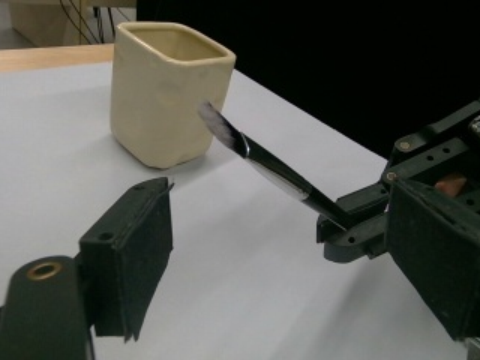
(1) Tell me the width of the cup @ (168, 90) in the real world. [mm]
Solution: 96mm
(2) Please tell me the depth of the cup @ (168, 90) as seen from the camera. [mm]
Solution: 245mm
